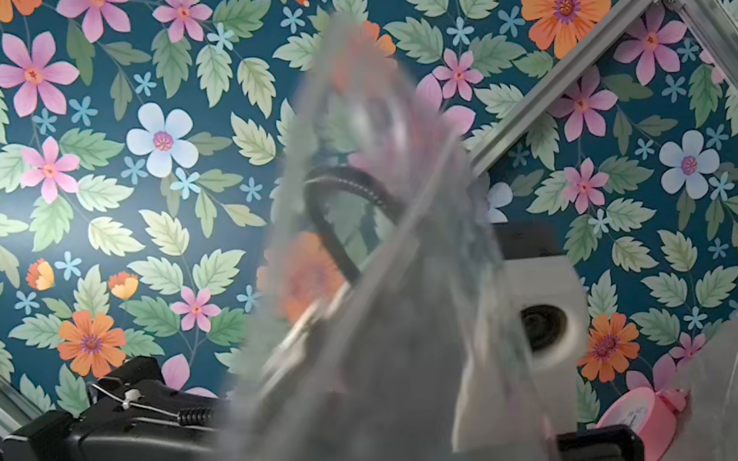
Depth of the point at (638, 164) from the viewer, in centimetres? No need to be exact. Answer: I'd estimate 66 cm.
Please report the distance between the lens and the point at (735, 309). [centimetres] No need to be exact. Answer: The point at (735, 309) sits about 63 cm away.
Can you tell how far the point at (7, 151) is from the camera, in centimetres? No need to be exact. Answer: Depth: 90 cm.
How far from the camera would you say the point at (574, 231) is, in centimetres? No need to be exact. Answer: I'd say 69 cm.
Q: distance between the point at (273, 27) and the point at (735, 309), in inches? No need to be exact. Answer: Around 29 in, point to point.
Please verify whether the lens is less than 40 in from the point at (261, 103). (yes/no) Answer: Yes
